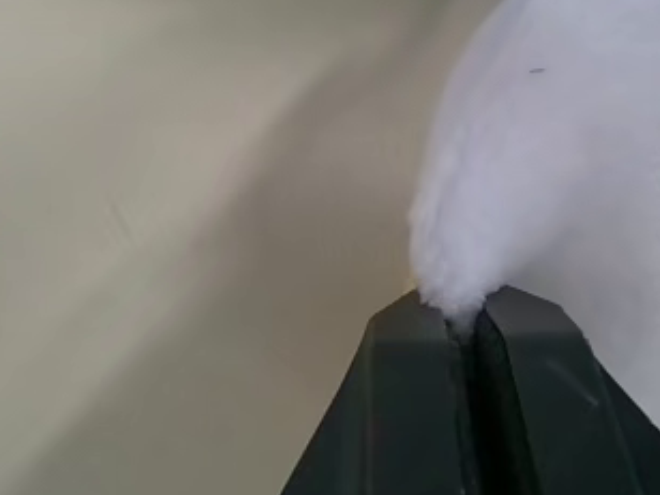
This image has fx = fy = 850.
- Depth-wise, the spot at (226, 333) or the spot at (605, 288): which comes first?
- The spot at (605, 288).
- the spot at (500, 191) vs the spot at (228, 230), which is further away
- The spot at (228, 230).
- The spot at (448, 200) or the spot at (328, 461): which one is nearer the camera?
- The spot at (328, 461).
- Next, the distance between the spot at (605, 288) and the spot at (228, 230). (Unit: centimeters)
- 6.7 cm.
- At what distance from the camera does the spot at (423, 399) appear? (Unit: centimeters)
- 7.0 cm.
- How far would I have to move to get from the spot at (328, 461) to the spot at (226, 333) in a straight line? (Unit: centimeters)
- 6.9 cm.
